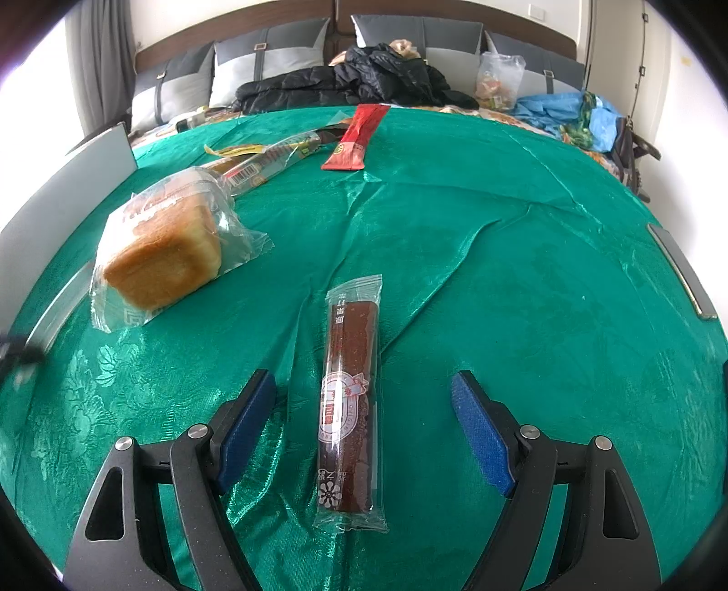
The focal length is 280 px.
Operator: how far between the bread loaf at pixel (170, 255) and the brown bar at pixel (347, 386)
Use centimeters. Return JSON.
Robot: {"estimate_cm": 11.9}
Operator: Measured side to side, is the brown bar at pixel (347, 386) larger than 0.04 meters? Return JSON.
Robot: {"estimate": false}
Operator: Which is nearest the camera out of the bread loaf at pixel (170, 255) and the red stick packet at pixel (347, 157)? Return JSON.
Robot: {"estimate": "bread loaf"}
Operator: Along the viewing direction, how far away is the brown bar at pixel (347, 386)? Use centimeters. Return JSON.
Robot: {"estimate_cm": 10.5}
